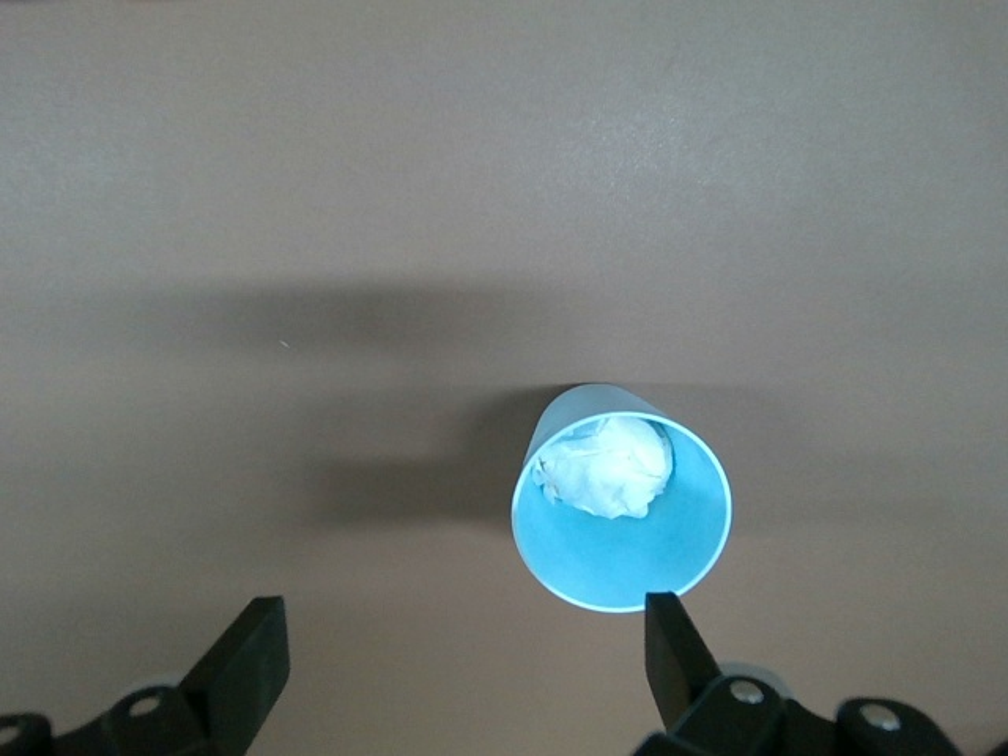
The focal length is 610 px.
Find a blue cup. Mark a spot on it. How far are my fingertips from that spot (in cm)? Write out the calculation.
Where the fingertips would meet: pixel (467, 602), depth ≈ 16.4 cm
Blue cup: pixel (600, 563), depth ≈ 23.7 cm
Forward = object depth − fingertip depth = 23.7 − 16.4 = 7.3 cm
Right of the fingertips ≈ 4.7 cm
Down from the fingertips ≈ 1.1 cm
Straight-line distance = √(forward² + right² + down²) = √(7.3² + 4.7² + 1.1²) = 8.8 cm
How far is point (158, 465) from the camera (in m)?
0.298
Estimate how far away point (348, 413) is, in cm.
28.9
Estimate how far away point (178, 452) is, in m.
0.296
